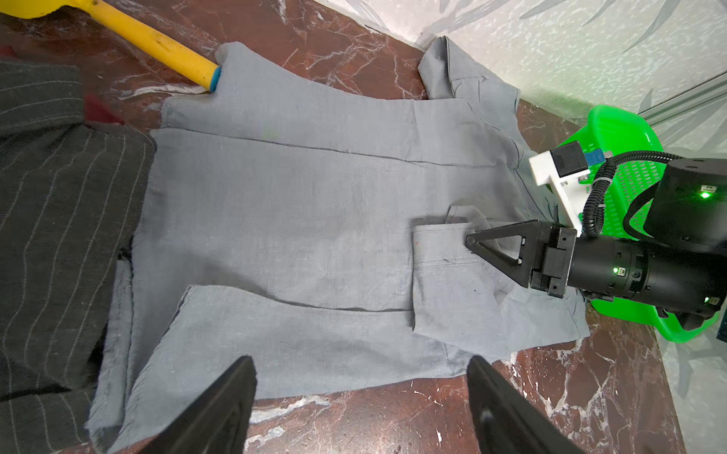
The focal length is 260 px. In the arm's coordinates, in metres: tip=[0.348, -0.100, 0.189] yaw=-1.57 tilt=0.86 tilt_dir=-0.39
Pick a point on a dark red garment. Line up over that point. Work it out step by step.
Dark red garment: at (99, 112)
Going straight down, the gripper lands at: (287, 337)
Error right in the image ≈ -0.169 m
Error up in the image ≈ 0.169 m
Image right, in the arm's axes = (cos(yaw), sin(yaw)) = (cos(-1.57), sin(-1.57)) = (0.001, -1.000)
Image up, in the arm's axes = (-sin(yaw), cos(yaw)) = (1.000, 0.001)
Move = error right × image right + error up × image up = -0.169 × (0.001, -1.000) + 0.169 × (1.000, 0.001) = (0.169, 0.169) m
Goal = tip + move = (0.348, -0.100) + (0.169, 0.169) = (0.517, 0.069) m
Distance to move = √(0.169² + 0.169²) = 0.239 m
Lined up already (within 0.02 m)? 0.239 ≥ 0.02, so no
